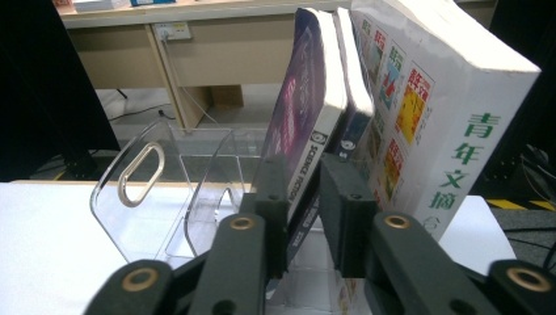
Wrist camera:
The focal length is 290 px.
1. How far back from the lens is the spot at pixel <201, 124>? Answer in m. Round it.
Close to 1.88 meters.
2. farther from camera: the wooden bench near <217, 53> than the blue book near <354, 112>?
Yes
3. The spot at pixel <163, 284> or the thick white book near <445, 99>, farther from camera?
Looks like the thick white book near <445, 99>.
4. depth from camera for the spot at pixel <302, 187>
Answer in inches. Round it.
It's 5 inches away.
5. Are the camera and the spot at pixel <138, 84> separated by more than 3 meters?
No
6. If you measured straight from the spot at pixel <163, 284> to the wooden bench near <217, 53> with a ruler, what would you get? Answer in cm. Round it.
Looks like 153 centimeters.
